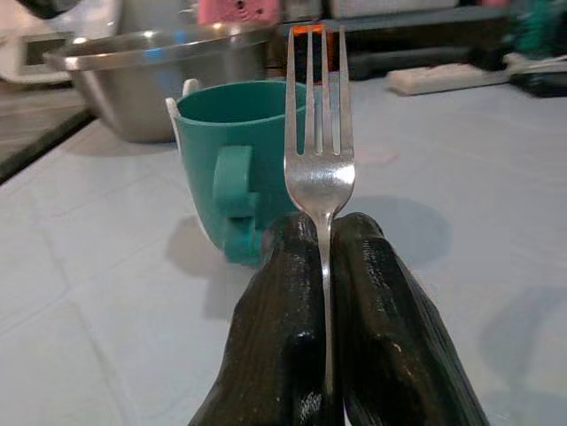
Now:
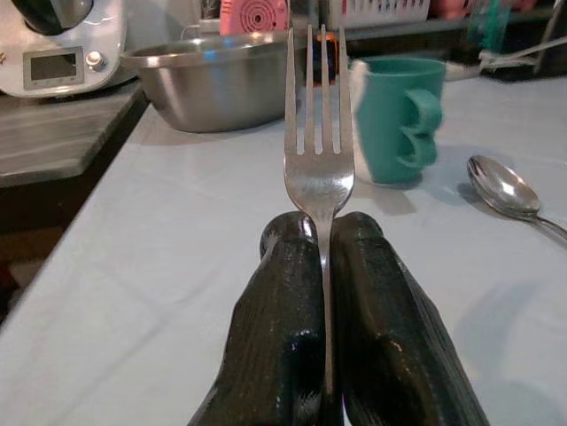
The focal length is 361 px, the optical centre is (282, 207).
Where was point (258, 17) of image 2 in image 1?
[240, 3]
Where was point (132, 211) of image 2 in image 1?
out of view
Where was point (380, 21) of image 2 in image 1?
[397, 7]
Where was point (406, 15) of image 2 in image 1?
[430, 0]
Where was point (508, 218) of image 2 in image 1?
hidden
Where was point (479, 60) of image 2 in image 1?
[504, 65]
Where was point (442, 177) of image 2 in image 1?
hidden
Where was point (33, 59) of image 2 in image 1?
[29, 44]
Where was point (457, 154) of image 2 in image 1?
hidden
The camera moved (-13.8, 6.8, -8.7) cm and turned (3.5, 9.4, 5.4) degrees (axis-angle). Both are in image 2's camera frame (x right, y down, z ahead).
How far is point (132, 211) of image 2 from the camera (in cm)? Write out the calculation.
Match in image 1: out of view, so can't triangulate
Depth ≈ 30.3 cm
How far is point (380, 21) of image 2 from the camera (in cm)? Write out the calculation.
Match in image 1: (397, 7)
Lens distortion: small
Without the rotation = (397, 7) rotated by (-3.5, -9.4, -5.4) degrees = (315, 34)
Disparity in x = 315 - 380 = -65 px
Pixels from centre = 315 - 282 = 33 px
Depth = (focal length × move right - pixels from centre × move ahead) / disparity = (361 × (-13.8) - 33 × (-8.7)) / (-65) = (-4981.8 - (-287.1)) / (-65) = -4694.7 / (-65) = 72.2 cm
